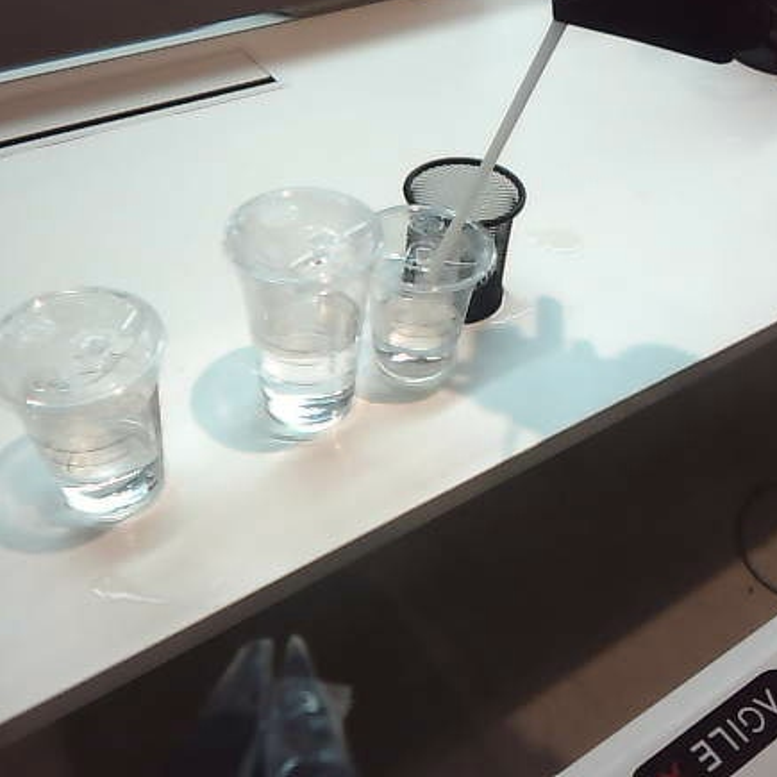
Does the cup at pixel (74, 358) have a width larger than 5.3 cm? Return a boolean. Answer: True
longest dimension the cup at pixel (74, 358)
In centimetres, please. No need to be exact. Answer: 14 cm.
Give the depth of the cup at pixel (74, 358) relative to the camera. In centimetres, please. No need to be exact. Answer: 44 cm.
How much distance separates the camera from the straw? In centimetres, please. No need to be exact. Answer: 50 cm.
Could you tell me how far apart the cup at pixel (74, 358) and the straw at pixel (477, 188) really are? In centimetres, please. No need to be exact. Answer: 26 cm.
